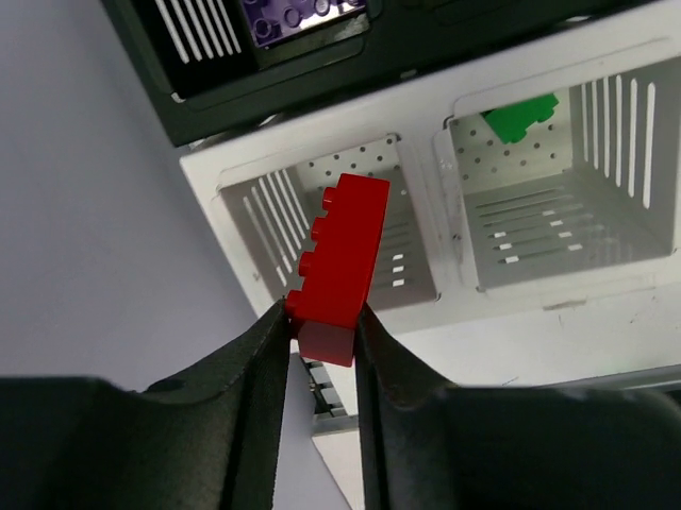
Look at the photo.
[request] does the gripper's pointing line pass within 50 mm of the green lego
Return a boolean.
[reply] False
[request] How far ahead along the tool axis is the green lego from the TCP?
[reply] 108 mm.
